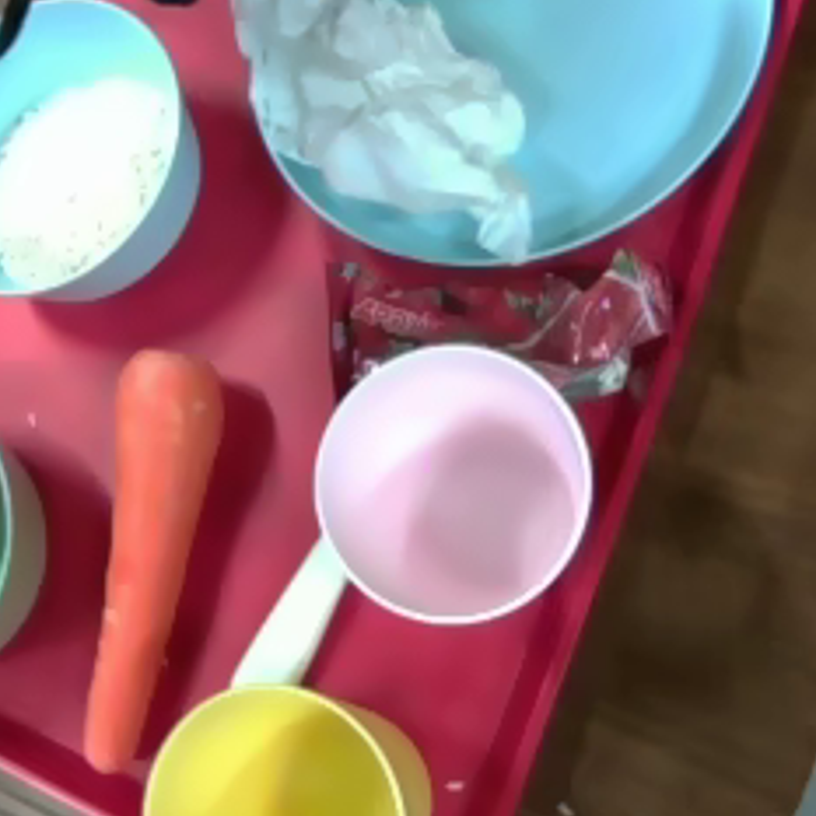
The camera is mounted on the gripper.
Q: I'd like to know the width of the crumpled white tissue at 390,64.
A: 6.9cm
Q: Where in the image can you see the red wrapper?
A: 495,320
